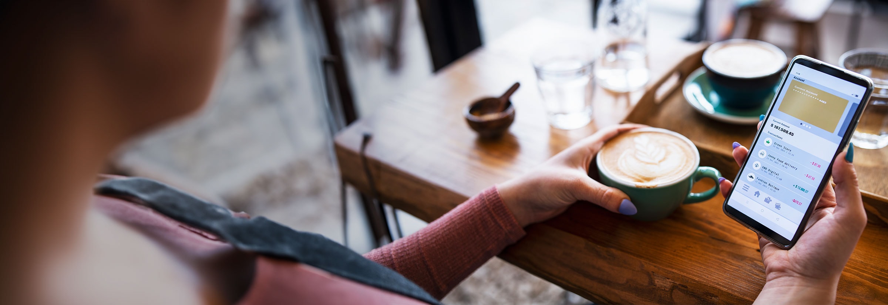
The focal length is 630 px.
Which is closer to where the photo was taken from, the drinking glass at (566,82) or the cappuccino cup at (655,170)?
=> The cappuccino cup
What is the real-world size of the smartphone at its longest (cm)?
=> Approx. 14.7 cm
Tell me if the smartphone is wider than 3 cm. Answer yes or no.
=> Yes
